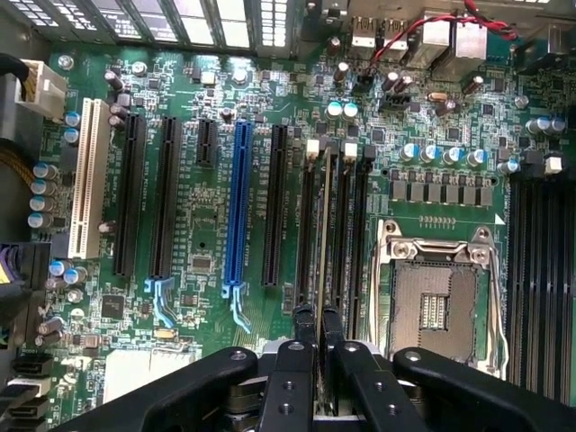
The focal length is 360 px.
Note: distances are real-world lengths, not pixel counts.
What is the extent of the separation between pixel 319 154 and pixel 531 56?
136 mm

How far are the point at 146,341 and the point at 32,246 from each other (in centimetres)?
7.8

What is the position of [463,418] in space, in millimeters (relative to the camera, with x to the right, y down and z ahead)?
(44, 50, 89)

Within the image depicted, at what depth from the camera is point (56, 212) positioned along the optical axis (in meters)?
0.197

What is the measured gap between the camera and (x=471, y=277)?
0.204m

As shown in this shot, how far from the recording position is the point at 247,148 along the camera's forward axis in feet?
0.636

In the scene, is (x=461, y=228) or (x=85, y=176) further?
(x=461, y=228)

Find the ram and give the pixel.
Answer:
[324, 235]

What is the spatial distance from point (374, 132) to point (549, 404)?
6.23 inches

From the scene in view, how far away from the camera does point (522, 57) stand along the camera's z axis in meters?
0.209

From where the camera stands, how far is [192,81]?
0.205 meters

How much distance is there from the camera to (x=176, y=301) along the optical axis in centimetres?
19.8

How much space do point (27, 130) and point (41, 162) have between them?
0.022 meters

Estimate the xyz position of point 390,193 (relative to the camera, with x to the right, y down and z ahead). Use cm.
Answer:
(6.0, -1.6, 20.6)

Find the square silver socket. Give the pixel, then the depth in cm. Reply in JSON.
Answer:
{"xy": [435, 307], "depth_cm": 20.2}

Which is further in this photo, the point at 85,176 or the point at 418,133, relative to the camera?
the point at 418,133

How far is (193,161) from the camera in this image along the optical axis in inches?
7.98

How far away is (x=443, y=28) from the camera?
184 mm

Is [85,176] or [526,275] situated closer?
[85,176]
